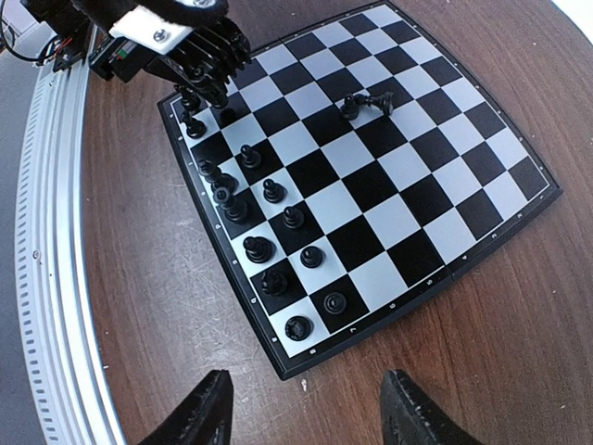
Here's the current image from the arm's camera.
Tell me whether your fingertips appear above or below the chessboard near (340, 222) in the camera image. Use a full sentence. The fingertips appear below the chessboard near (340, 222) in the camera image.
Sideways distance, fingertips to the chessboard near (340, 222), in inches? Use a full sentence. For the fingers to line up with the chessboard near (340, 222), the hand should shift 1in to the right.
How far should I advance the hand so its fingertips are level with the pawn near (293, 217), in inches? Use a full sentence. The gripper's remaining advance to be level with the pawn near (293, 217) is 6in.
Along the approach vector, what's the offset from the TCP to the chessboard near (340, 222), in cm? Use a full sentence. The forward distance from the fingertips along the gripper's axis to the chessboard near (340, 222) is 14cm.
